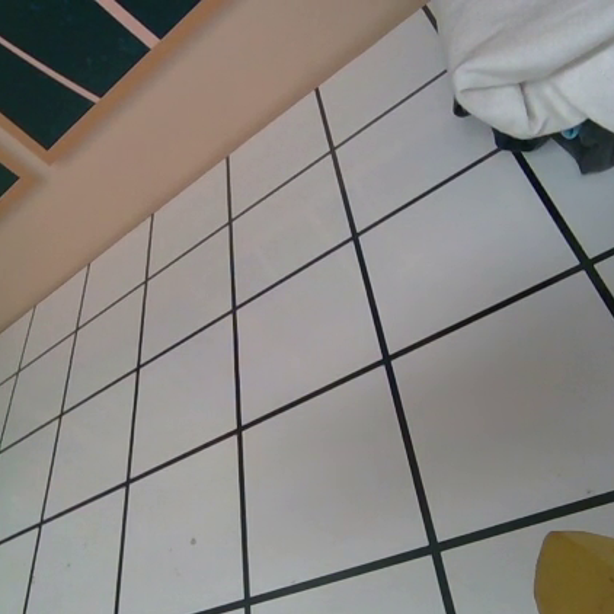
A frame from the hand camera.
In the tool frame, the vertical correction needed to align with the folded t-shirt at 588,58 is 7.7 cm up.
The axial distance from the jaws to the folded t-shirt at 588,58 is 18.1 cm.
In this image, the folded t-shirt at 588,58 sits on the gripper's right.
